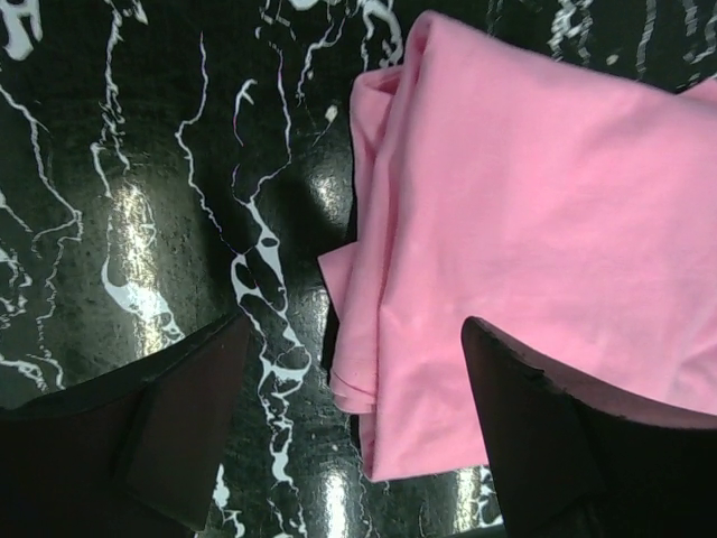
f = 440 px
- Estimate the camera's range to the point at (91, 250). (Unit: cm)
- Somewhere near 18.7 centimeters.
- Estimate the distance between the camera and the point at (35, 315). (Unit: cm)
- Maybe 18.7 centimeters.
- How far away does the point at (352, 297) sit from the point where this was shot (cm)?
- About 20.3 centimeters.
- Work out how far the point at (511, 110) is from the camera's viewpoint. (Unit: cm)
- Close to 19.3 centimeters.
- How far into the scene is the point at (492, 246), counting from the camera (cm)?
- Its depth is about 20.2 centimeters.
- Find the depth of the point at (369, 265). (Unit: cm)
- I'd estimate 19.9 centimeters.
